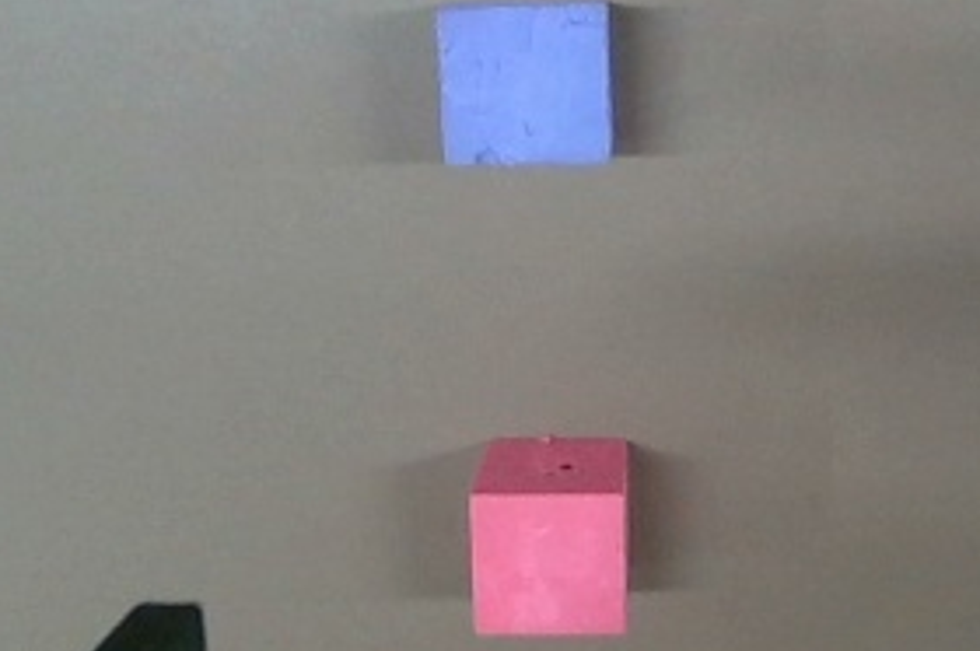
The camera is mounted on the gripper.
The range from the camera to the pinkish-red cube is 526 mm.
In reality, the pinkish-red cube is 61 mm wide.
